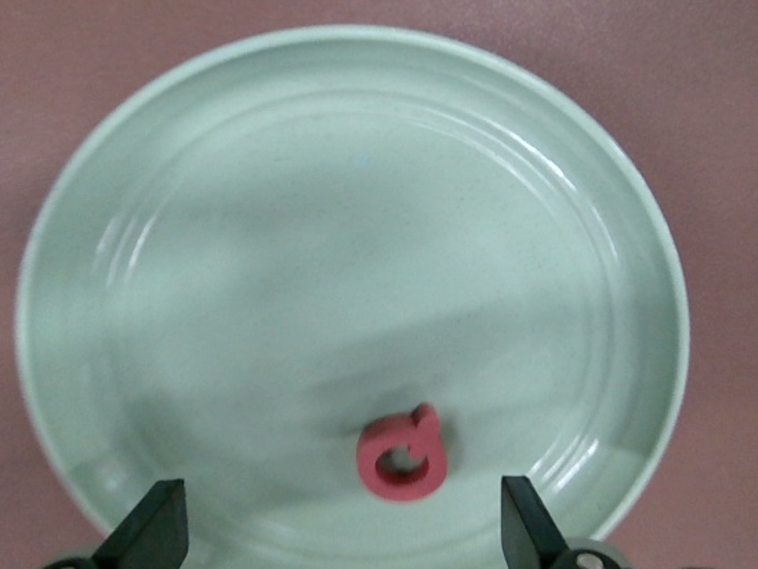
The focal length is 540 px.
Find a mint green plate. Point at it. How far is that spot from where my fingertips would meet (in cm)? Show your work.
Where the fingertips would meet: pixel (343, 486), depth: about 16.4 cm
Mint green plate: pixel (330, 228), depth: about 16.4 cm
Forward = object depth - fingertip depth = 16.4 - 16.4 = 0.0 cm
Right of the fingertips: about -0.4 cm
Down from the fingertips: about -7.9 cm
Total distance = sqrt(forward^2 + right^2 + down^2) = sqrt(0.0^2 + (-0.4)^2 + (-7.9)^2) = 7.9 cm
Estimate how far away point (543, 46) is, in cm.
15.1
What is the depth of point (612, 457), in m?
0.17
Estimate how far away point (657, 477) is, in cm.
19.7
